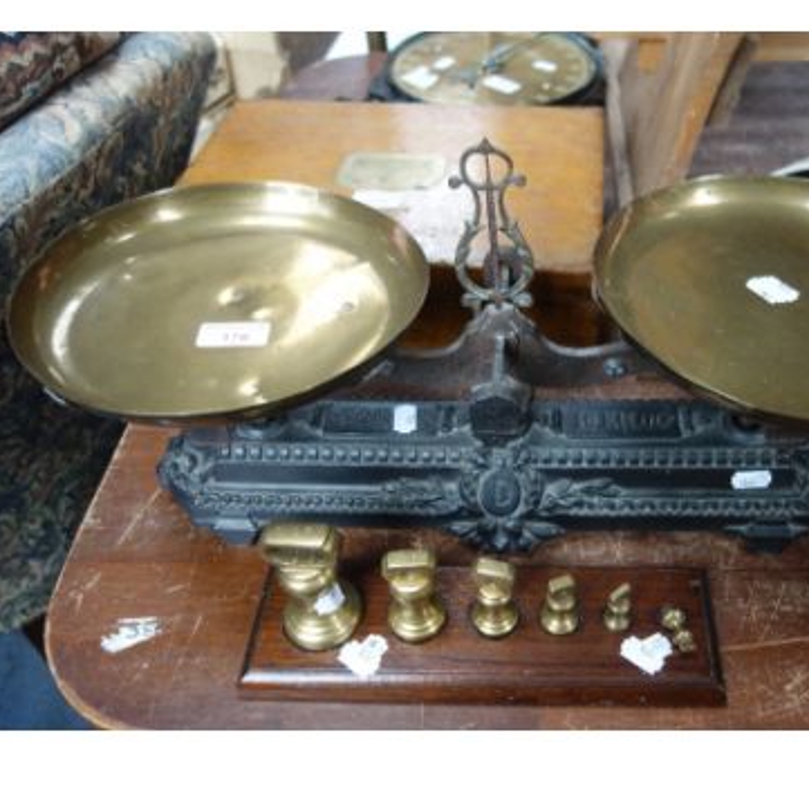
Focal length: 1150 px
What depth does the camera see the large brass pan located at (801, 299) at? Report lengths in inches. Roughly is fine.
29
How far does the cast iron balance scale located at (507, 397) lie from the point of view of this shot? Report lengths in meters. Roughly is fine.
0.69
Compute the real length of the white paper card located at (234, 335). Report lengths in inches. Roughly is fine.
2
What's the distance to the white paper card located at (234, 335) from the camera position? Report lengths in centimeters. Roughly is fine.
72
